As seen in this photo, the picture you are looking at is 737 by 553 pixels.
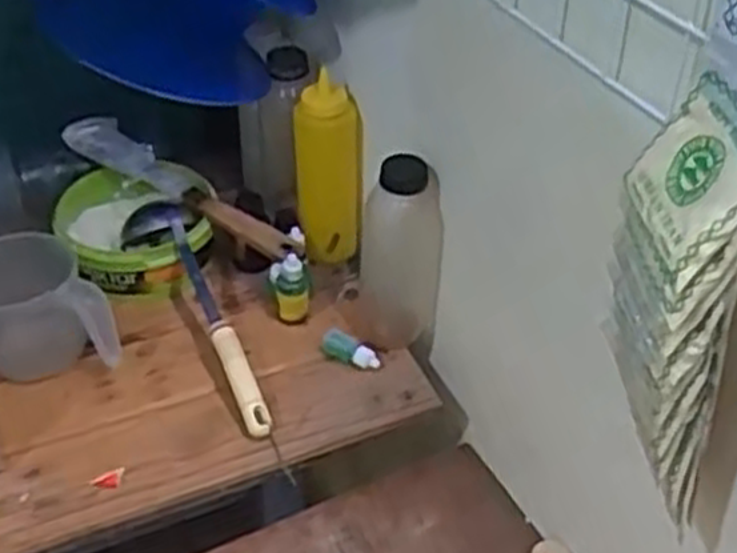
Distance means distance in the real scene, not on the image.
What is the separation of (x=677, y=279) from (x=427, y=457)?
50.2cm

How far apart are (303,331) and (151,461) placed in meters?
0.217

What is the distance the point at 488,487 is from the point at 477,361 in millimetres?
127

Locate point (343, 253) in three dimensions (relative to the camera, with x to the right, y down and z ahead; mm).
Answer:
(-26, -24, 1042)

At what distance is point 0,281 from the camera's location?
0.898 m

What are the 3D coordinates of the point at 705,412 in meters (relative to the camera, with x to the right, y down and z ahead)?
(0.189, 0.076, 0.556)

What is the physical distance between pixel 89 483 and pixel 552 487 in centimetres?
39.6

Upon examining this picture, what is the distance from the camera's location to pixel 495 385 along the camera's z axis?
0.973 m

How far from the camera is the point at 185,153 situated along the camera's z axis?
1.100m

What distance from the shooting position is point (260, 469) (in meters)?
0.855

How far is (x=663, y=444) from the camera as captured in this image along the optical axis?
0.575m

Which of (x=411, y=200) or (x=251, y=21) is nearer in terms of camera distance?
(x=411, y=200)

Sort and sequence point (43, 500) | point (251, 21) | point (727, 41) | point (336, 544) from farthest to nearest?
point (251, 21) > point (336, 544) > point (43, 500) > point (727, 41)

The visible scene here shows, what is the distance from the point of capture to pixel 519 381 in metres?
0.959

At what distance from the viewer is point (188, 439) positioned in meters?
0.864

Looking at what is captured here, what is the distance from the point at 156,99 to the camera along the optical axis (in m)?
0.980

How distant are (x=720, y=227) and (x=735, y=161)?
3.4 cm

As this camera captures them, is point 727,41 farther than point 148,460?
No

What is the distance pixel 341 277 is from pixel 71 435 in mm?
299

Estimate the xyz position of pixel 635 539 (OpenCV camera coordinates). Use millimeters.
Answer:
(221, 218, 830)

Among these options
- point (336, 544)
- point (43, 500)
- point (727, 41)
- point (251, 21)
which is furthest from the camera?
point (251, 21)

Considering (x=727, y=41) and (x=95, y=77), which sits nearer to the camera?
(x=727, y=41)

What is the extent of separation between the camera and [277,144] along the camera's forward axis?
3.499 ft
